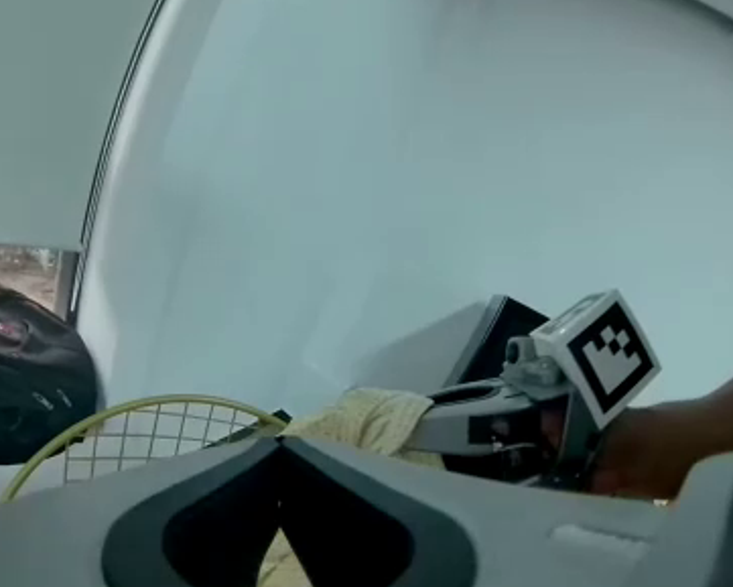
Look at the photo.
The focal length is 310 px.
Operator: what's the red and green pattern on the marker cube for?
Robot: the pattern on the cube is actually black and white, and it looks like a tracking marker.
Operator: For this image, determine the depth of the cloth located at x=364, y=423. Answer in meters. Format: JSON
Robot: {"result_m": 0.210}
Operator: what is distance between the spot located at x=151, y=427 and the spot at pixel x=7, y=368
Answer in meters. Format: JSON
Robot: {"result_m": 0.479}
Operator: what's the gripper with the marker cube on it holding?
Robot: a pale yellow cloth
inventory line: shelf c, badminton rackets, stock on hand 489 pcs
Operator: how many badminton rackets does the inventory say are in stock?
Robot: 489 pcs
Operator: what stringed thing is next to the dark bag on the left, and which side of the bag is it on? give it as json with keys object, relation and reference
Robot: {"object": "racket", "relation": "right of", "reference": "dark bag"}
